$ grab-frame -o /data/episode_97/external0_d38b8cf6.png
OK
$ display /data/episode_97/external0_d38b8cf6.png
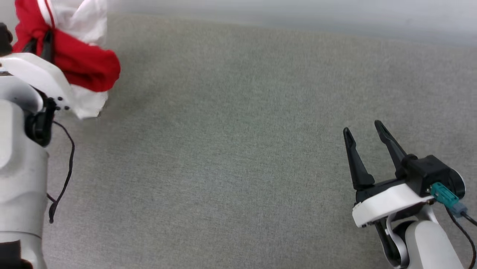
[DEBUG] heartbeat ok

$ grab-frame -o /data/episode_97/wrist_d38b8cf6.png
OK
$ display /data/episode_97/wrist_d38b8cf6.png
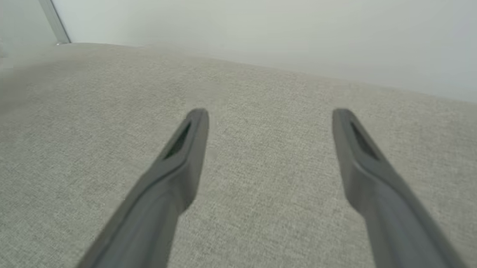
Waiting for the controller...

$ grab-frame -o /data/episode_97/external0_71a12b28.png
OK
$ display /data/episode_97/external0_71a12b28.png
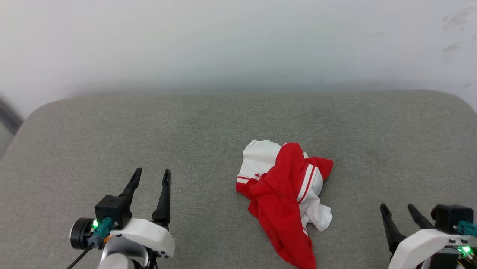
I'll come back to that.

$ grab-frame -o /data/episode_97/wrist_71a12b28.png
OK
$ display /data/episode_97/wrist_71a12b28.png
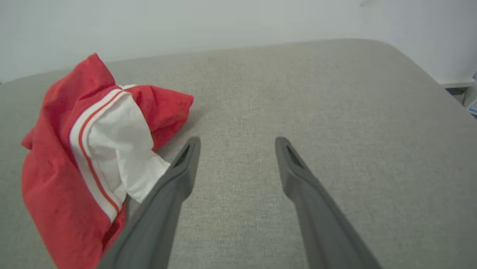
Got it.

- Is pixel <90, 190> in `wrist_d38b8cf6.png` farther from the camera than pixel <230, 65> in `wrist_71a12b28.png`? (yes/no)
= no
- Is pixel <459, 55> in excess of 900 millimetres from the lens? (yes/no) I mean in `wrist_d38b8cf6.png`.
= no
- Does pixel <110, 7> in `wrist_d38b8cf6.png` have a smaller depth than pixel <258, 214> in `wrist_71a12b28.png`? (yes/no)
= no
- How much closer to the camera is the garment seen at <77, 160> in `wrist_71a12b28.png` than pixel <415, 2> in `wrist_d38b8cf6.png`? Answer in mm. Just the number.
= 260
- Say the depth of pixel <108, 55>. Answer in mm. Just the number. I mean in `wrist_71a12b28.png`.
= 629
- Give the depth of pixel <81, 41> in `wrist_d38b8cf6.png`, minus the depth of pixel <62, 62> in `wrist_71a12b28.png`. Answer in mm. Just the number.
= 285
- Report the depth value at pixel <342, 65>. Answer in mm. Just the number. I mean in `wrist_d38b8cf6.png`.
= 547
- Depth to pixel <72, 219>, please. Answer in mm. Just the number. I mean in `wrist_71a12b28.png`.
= 150
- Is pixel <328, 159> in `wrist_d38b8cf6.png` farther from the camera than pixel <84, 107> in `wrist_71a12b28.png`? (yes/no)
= yes
